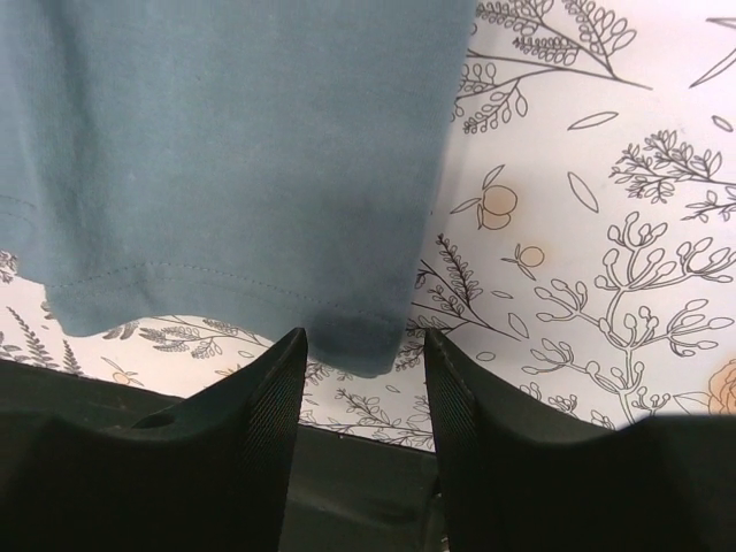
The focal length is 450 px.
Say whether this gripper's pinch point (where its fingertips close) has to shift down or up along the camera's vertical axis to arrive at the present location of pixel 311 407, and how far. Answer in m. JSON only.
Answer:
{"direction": "down", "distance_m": 0.035}

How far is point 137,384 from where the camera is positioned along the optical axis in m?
0.213

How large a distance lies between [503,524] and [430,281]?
88 millimetres

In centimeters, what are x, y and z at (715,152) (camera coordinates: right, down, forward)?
(8.4, -3.1, 10.7)

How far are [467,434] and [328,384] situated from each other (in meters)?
0.105

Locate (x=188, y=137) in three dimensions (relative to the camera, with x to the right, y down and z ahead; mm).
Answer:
(-53, -42, 131)

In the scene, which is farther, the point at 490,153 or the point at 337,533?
the point at 337,533

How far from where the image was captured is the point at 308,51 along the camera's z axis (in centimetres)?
11.3

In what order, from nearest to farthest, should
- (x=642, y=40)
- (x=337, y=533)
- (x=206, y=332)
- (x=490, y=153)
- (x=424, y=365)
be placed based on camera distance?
(x=642, y=40)
(x=490, y=153)
(x=424, y=365)
(x=206, y=332)
(x=337, y=533)

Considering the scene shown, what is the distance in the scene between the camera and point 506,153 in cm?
11.9

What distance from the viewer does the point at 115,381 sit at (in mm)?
215

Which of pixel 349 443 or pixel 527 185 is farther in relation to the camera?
pixel 349 443

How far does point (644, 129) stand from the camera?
0.108 meters

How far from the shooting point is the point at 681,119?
4.15 inches

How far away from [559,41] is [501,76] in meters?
0.014

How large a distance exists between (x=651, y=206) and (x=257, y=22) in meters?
0.112

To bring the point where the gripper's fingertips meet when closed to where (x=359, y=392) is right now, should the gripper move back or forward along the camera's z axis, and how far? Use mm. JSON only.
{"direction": "forward", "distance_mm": 31}

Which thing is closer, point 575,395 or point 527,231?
point 527,231

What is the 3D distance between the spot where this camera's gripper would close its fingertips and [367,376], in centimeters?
2.7

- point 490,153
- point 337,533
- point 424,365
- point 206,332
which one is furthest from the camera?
point 337,533

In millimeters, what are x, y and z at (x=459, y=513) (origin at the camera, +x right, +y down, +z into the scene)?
(19, 47, 92)

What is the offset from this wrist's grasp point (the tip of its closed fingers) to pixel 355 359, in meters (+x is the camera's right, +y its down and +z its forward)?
(-0.003, 0.009, 0.015)

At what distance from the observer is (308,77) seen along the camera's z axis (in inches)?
4.58

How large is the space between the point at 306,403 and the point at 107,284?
0.089m

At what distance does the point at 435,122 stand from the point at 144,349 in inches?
6.21

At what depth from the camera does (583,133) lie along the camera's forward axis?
112 mm

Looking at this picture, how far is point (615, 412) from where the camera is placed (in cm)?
15.6
